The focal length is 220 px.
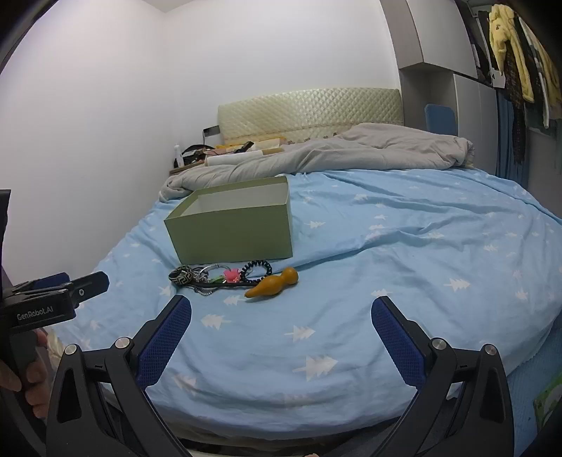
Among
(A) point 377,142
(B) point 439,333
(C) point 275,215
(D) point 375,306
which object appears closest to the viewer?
(D) point 375,306

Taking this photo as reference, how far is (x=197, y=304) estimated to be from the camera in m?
0.317

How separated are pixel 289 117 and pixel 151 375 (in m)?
1.976

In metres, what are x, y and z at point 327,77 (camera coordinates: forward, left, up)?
(1.558, -0.448, 1.429)

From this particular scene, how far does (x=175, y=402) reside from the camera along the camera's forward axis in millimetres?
178

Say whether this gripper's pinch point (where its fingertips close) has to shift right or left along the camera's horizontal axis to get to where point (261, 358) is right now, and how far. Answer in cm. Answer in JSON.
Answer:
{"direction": "left", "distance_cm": 2.1}

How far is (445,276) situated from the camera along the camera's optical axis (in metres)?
0.264

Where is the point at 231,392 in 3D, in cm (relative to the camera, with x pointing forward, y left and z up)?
(18.5, 5.1, -17.2)

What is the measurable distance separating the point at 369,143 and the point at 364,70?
43.81 inches

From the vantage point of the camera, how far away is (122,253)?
0.522 meters

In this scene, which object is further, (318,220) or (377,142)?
(377,142)

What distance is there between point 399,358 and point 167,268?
1.498ft

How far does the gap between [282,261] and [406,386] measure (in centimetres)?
27.7

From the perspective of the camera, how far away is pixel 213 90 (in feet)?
5.432

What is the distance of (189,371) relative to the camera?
0.210m

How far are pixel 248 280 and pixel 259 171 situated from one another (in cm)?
62.2

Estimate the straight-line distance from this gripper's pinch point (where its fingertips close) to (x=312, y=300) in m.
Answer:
0.179

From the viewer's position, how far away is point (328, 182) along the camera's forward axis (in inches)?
28.64

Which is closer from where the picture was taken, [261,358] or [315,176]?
[261,358]

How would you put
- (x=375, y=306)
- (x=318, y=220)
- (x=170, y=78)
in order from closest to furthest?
1. (x=375, y=306)
2. (x=318, y=220)
3. (x=170, y=78)

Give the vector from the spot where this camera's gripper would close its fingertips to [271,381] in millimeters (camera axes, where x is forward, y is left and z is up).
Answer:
(66, 9, -122)

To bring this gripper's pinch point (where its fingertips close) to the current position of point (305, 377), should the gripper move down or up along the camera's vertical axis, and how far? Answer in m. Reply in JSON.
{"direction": "down", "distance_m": 0.116}

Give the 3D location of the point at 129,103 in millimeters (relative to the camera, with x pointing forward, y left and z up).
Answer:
(1061, 1074, 947)

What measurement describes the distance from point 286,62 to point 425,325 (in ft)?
7.015

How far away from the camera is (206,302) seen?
0.319 meters

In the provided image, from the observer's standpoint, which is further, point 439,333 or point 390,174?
point 390,174

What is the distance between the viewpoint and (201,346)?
0.243 m
